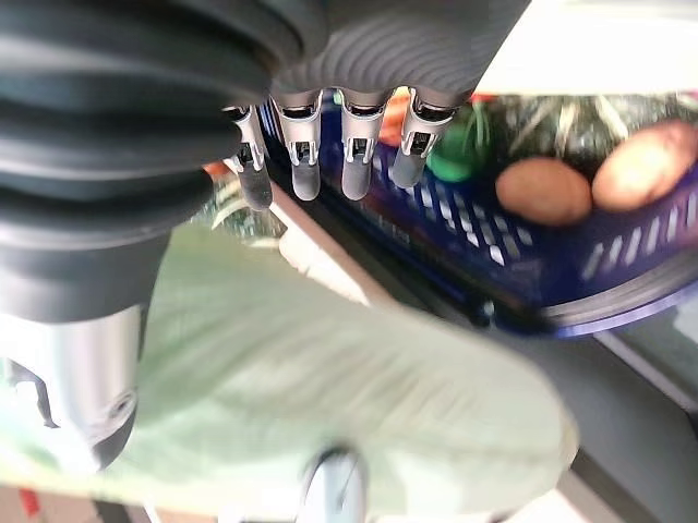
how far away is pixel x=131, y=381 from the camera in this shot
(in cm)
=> 7.0cm
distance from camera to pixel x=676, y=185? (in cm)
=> 31.8cm
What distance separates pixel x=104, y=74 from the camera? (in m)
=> 0.039m
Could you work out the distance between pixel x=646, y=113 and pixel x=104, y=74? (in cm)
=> 47.2cm
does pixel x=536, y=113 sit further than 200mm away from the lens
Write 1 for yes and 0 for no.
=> 1
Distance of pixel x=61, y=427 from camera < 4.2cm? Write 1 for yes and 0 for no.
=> 0
